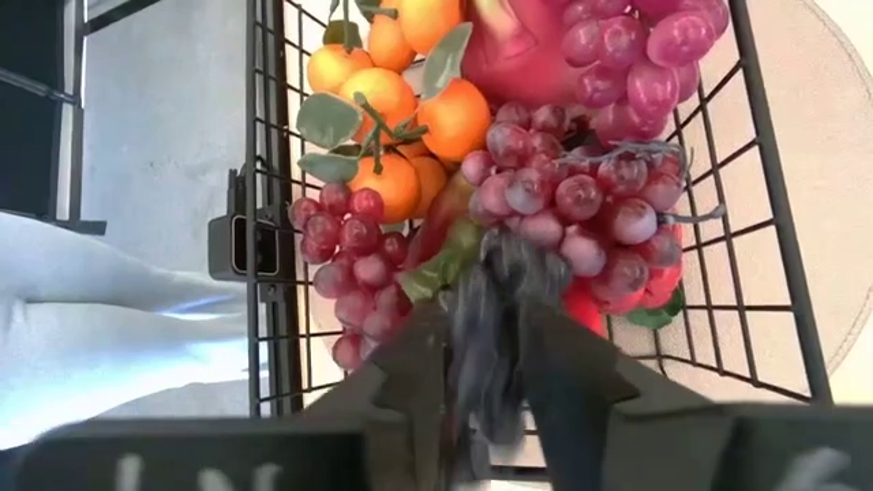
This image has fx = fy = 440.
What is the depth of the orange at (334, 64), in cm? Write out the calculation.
True span ≈ 3.4 cm
Edge pixels: (310, 82), (357, 48)
Span in pixels = √((357 - 310)² + (82 - 48)²) = 58 px
Distance = focal length · true span / span in pixels = 440 · 3.4 / 58 = 25.8 cm
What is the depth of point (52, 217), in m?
1.610
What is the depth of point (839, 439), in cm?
3.4
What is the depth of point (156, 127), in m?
1.658
